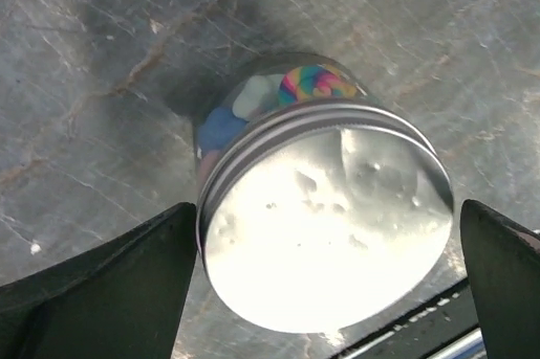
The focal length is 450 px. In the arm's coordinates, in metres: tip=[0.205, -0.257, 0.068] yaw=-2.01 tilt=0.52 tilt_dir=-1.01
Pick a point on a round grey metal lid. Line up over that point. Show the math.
Round grey metal lid: pixel (330, 225)
Going straight down, the gripper lands at: (327, 210)
Error right in the image ≈ -0.001 m
Error up in the image ≈ 0.000 m
Image right, in the arm's axes = (cos(yaw), sin(yaw)) = (cos(-2.01), sin(-2.01)) = (-0.425, -0.905)
Image up, in the arm's axes = (-sin(yaw), cos(yaw)) = (0.905, -0.425)
Move = error right * image right + error up * image up = -0.001 * (-0.425, -0.905) + 0.000 * (0.905, -0.425) = (0.000, 0.001) m
Goal = tip + move = (0.205, -0.257) + (0.000, 0.001) = (0.205, -0.256) m
Distance to move = sqrt(0.000^2 + 0.001^2) = 0.001 m
Lined up already (within 0.02 m)? 0.001 < 0.02, so yes
